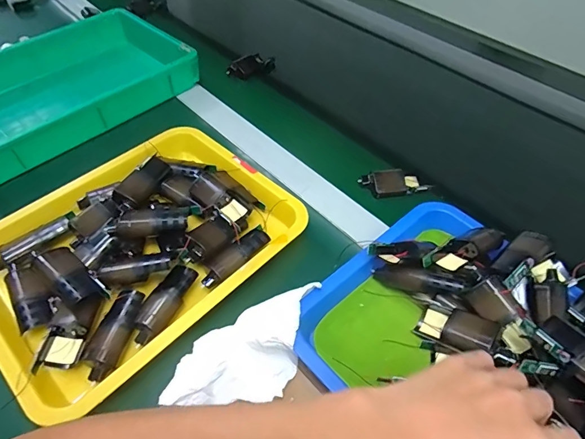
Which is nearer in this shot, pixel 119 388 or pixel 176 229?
pixel 119 388

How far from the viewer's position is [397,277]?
16.22 inches

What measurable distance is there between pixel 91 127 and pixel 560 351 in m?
0.633

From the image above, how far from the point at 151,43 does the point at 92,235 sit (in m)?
0.504

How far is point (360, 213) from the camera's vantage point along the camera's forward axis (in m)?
0.875

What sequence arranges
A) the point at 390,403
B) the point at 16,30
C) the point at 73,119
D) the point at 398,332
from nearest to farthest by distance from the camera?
the point at 390,403 → the point at 398,332 → the point at 73,119 → the point at 16,30

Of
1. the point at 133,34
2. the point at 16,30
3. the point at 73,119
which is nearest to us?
the point at 73,119

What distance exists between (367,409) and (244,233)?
0.271m

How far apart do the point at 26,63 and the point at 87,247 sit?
1.491 feet

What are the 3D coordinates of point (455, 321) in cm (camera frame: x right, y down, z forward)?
(15.3, 9.5, 37.1)

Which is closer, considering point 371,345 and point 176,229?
point 371,345

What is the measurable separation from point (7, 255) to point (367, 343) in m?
0.408

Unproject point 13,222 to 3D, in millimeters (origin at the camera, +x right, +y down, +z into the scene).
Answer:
(-326, 4, 463)

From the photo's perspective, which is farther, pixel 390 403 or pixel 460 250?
pixel 460 250

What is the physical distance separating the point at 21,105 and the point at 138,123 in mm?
205

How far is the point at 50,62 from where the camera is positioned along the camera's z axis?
0.717m

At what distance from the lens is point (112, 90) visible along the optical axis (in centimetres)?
58.0

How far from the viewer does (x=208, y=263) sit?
0.434m

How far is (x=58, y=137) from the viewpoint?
1.843 ft

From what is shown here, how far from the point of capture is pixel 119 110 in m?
0.611

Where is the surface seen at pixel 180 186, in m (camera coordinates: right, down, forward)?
(-0.143, -0.042, 0.506)

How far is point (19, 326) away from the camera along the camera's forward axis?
1.256ft

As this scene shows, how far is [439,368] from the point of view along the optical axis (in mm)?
272
